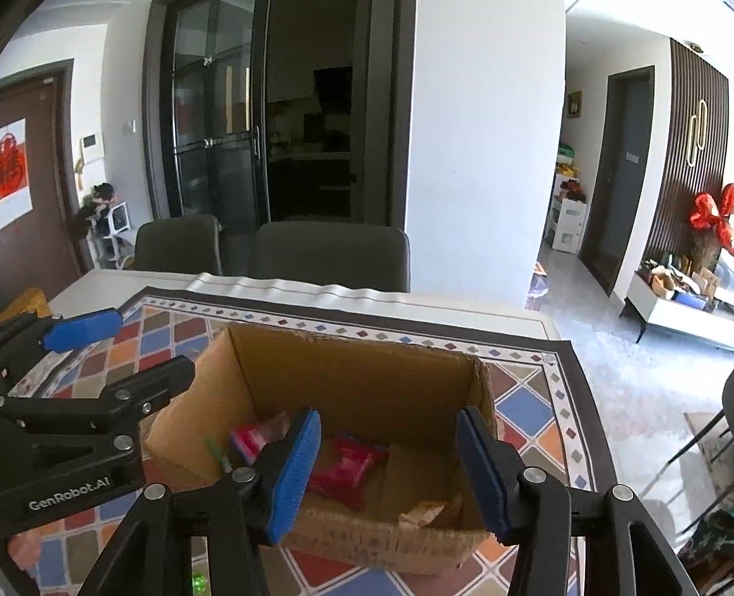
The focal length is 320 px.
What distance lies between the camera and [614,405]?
119.3 centimetres

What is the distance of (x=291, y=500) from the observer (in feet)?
0.242

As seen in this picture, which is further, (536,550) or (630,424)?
(630,424)

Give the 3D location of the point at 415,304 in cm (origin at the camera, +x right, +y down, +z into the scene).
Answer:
(9.3, 1.2, 60.6)

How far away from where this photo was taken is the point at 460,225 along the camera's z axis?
50.58 inches

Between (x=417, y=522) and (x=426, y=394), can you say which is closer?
(x=417, y=522)

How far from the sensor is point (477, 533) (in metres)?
0.119

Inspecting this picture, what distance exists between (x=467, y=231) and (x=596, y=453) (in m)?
1.120

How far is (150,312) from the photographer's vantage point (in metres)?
0.589

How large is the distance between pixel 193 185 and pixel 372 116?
1.117 m

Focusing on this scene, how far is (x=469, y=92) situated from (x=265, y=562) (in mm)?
1398

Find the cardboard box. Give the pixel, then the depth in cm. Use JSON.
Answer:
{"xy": [343, 375], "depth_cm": 27.5}

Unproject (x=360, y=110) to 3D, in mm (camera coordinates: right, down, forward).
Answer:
(-44, -914, 1350)

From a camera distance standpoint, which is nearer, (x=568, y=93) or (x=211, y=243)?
(x=211, y=243)

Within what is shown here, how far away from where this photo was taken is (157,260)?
2.793 ft

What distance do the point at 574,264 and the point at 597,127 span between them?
1.549m

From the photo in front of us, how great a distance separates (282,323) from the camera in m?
0.549

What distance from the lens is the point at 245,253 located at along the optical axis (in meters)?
1.763
